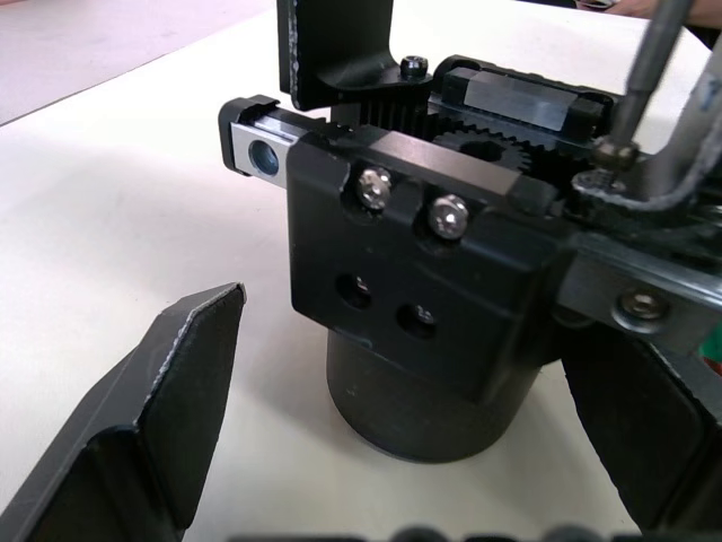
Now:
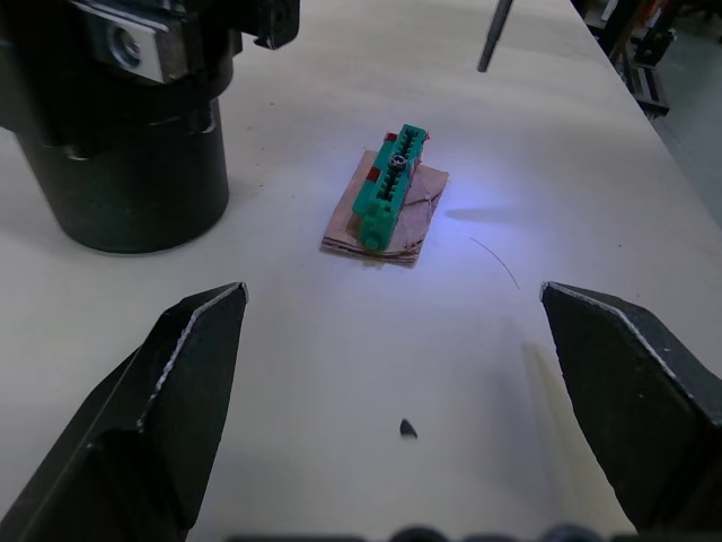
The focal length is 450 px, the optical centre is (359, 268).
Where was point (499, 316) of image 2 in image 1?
out of view
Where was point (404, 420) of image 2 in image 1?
out of view
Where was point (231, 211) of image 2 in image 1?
[530, 400]
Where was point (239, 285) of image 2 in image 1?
on the gripper
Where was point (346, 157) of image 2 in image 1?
hidden
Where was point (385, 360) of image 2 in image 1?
out of view
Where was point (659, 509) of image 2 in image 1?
on the gripper
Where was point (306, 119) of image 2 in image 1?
hidden
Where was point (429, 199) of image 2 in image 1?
out of view
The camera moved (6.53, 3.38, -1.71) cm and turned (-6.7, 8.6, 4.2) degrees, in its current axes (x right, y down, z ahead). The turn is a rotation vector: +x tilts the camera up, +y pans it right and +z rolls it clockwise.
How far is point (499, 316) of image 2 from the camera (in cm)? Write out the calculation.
Same point in image 1: out of view, so can't triangulate
Depth by eye ≈ 11.6 cm
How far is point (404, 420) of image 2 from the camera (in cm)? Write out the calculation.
Same point in image 1: out of view, so can't triangulate
Depth by eye ≈ 9.5 cm
